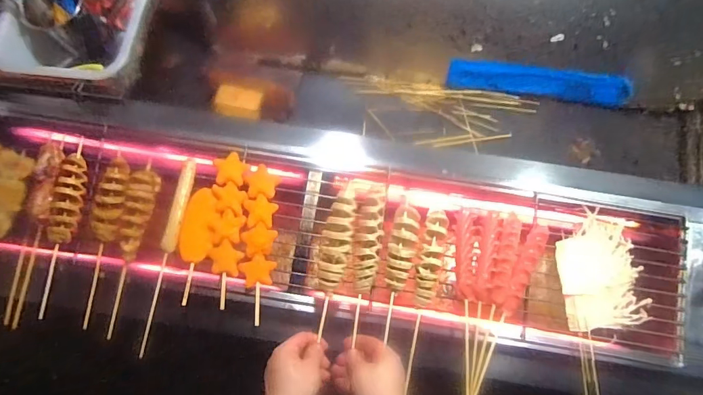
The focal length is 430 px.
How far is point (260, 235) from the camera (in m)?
0.647
